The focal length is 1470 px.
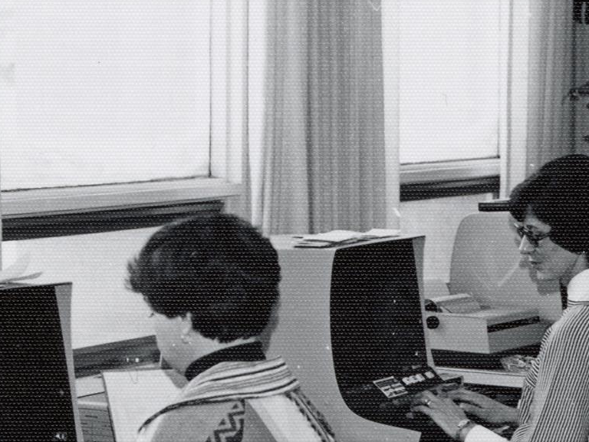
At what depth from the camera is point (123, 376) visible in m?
2.79

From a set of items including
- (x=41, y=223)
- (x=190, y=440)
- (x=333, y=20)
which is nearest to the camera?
(x=190, y=440)

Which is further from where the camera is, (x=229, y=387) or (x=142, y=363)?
(x=142, y=363)

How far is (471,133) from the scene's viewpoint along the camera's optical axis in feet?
19.0

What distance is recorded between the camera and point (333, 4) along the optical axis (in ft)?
14.9

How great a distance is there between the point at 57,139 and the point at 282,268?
940 millimetres

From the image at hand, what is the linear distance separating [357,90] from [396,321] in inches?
50.5

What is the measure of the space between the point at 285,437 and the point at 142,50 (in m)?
2.26

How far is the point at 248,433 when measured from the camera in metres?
2.13

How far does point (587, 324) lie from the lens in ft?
9.08

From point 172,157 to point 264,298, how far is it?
215cm

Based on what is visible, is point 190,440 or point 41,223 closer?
point 190,440

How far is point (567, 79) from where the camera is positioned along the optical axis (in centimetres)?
596

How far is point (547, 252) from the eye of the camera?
2.97 m

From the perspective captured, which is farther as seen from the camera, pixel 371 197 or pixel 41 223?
pixel 371 197

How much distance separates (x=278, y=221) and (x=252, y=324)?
2.14m

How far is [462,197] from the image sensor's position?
5.65m

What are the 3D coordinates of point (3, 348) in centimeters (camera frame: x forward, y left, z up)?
(268, 52, -23)

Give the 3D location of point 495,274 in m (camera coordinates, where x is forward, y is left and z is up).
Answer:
(4.47, -0.61, -0.16)

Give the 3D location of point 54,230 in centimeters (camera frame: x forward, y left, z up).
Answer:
(386, 62, -2)

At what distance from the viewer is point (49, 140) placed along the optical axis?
3974mm

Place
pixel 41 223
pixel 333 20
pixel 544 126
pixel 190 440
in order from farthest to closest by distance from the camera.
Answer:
pixel 544 126
pixel 333 20
pixel 41 223
pixel 190 440

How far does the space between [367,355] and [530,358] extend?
79 centimetres
